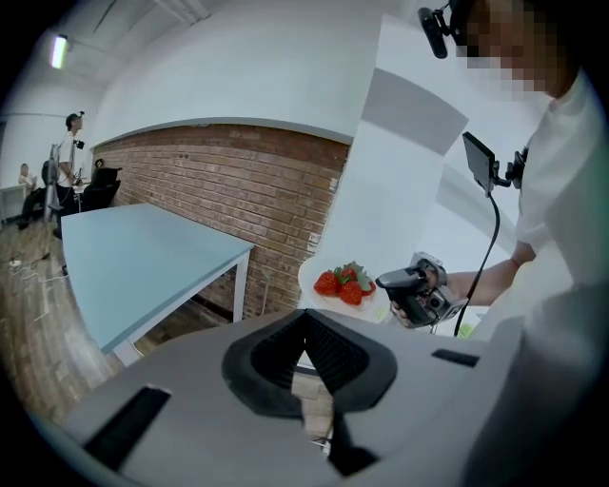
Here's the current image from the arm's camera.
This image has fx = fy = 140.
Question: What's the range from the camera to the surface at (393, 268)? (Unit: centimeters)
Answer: About 56.9 centimetres

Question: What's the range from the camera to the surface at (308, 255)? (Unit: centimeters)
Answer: About 81.7 centimetres

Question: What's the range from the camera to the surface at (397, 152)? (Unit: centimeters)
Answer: About 45.6 centimetres

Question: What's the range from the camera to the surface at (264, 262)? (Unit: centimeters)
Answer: About 86.4 centimetres

